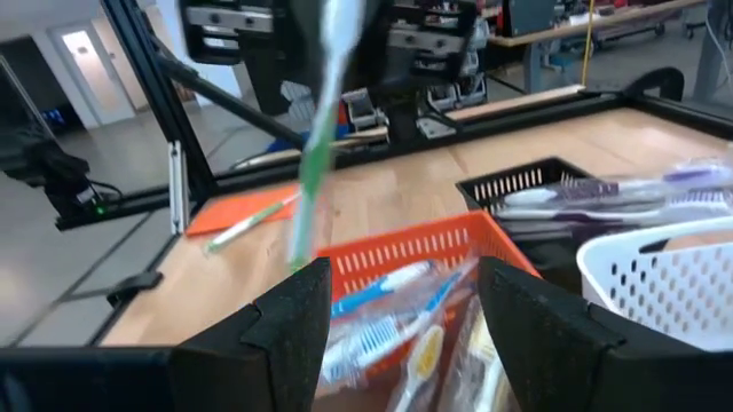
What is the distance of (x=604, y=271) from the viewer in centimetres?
21.5

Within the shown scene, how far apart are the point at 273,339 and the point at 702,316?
27.8 centimetres

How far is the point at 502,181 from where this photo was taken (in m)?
0.38

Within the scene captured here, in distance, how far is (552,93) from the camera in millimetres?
726

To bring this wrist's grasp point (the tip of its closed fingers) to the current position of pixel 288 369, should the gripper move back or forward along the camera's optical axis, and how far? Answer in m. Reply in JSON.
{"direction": "back", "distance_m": 0.042}

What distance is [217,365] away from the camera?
0.04 m

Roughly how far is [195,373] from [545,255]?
0.34 metres

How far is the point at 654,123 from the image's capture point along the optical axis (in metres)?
0.53

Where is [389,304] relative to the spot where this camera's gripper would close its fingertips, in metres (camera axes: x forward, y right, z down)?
(0.126, 0.003, 0.043)

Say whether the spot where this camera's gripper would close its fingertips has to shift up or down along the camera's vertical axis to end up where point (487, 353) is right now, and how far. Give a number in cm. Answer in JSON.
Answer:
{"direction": "down", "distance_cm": 5.0}

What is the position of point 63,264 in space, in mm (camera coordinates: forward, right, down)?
(2435, -2023, 377)

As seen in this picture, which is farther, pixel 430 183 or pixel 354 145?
pixel 354 145

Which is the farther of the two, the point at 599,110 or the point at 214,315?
the point at 599,110

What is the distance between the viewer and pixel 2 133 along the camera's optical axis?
1.844ft

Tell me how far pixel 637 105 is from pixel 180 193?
728 millimetres

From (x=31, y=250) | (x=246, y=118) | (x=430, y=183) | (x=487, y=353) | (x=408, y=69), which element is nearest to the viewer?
(x=487, y=353)

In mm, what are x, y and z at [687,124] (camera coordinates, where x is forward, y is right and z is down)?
(490, 428, -113)

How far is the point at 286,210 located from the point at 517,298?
47.2cm

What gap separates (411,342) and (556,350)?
135 mm

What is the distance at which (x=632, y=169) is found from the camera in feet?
1.41

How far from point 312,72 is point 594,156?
1.367 feet

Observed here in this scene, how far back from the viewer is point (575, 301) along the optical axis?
74mm

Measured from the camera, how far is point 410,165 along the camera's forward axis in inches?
22.91

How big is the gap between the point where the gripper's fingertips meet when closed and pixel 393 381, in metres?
0.11

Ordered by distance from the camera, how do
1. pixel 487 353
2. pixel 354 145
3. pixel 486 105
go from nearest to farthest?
1. pixel 487 353
2. pixel 354 145
3. pixel 486 105

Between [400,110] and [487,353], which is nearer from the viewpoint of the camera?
[487,353]

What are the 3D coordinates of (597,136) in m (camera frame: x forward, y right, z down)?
(0.527, 0.329, -0.103)
